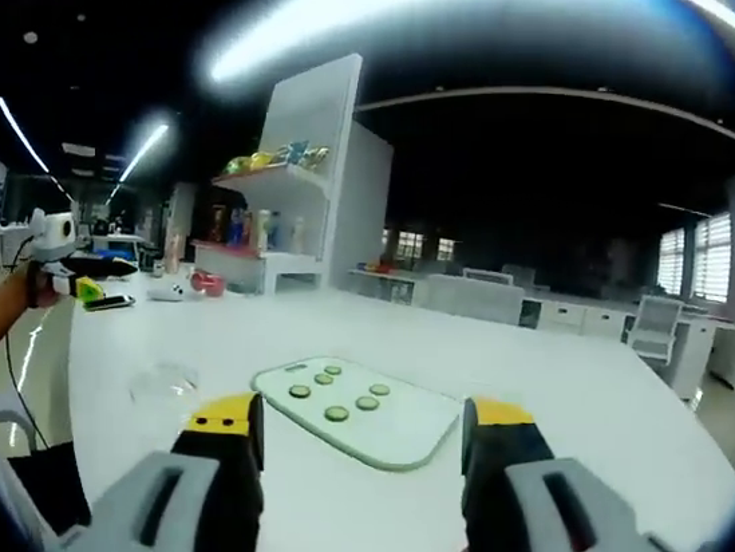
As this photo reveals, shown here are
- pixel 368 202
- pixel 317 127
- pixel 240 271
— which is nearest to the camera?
pixel 240 271

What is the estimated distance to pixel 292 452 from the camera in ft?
0.831

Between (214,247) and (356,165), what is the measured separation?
2.556m

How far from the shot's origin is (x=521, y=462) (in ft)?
0.186

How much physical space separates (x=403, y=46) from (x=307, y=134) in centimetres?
165.9

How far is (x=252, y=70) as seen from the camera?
2.381 m

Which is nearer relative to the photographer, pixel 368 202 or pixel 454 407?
pixel 454 407

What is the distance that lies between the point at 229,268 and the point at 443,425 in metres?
1.142

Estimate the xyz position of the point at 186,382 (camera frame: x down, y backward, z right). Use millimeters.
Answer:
(160, -334, -265)

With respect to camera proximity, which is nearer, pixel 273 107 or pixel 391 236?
pixel 273 107

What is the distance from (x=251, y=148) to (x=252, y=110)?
87.2cm

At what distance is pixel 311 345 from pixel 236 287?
558 millimetres

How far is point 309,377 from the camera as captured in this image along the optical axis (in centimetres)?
43.7

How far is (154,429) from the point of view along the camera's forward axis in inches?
8.39

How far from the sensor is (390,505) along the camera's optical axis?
192mm

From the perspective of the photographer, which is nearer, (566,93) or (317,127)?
(317,127)

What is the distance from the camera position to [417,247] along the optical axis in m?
4.106

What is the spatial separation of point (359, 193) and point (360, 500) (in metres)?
3.506

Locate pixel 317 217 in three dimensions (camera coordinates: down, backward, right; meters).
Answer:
(-0.280, -1.328, -0.239)

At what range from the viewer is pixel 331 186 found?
1.306m

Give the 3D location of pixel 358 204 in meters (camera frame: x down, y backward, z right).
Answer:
(-0.901, -3.478, -0.117)

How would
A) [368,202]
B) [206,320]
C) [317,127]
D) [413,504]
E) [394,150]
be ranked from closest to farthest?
[413,504] < [206,320] < [317,127] < [368,202] < [394,150]

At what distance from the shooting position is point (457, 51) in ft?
6.302
